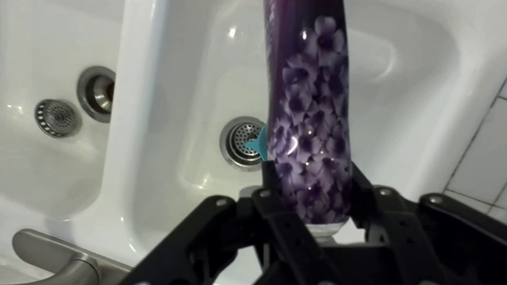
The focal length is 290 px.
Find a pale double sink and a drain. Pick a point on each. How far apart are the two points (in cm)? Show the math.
Pale double sink: at (197, 99), depth ≈ 54.9 cm
Drain: at (94, 94), depth ≈ 59.3 cm
Gap in the image plane ≈ 21.9 cm
Depth gap = 59.3 - 54.9 = 4.4 cm
Distance = √(gap in the image plane² + depth gap²) = √(21.9² + 4.4²) = 22.3 cm
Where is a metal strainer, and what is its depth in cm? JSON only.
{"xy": [58, 119], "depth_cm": 59.4}
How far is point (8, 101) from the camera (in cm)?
60.7
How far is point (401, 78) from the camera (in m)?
0.382
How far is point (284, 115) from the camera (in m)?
0.146
